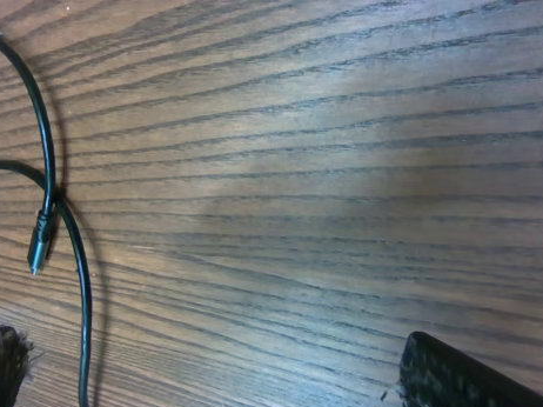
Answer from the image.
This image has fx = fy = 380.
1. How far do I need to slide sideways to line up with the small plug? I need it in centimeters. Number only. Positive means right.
-9.3
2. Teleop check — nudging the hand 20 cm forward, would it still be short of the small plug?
No
